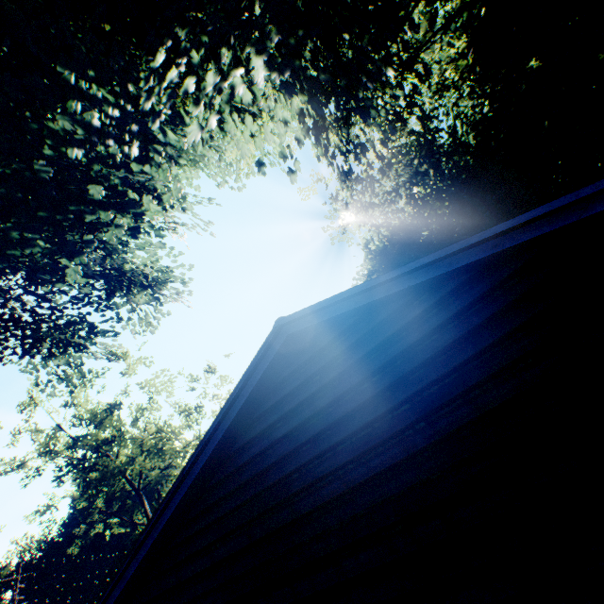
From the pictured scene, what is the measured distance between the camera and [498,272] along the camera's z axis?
3.10m

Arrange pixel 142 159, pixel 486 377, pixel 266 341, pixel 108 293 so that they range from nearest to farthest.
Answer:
1. pixel 486 377
2. pixel 266 341
3. pixel 142 159
4. pixel 108 293

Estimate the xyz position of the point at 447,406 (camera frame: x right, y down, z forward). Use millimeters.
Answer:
(1462, 1045, 3027)

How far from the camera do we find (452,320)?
10.6 ft

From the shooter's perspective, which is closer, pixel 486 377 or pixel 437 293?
pixel 486 377

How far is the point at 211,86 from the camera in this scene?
4984mm

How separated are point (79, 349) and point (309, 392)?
1941 cm

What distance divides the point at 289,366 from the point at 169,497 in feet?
8.31

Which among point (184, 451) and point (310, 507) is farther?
point (184, 451)

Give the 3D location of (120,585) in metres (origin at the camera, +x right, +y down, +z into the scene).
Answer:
(-2.75, 4.29, 4.57)

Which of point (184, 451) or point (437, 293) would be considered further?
point (184, 451)

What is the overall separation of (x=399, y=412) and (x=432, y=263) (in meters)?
1.63

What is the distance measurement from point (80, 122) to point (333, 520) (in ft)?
46.2

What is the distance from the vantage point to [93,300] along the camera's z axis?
22016 millimetres

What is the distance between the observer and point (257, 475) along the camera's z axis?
13.9 ft

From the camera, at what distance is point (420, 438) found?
3.10 metres

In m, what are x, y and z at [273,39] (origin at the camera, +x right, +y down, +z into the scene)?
(-0.44, -4.00, 4.59)

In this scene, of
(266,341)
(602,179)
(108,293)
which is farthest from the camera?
(108,293)

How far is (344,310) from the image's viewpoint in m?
3.50

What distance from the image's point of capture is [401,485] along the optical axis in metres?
3.08

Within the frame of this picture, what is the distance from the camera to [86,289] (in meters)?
13.6

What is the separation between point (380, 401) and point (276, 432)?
165 centimetres

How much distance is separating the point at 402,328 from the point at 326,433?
1606mm
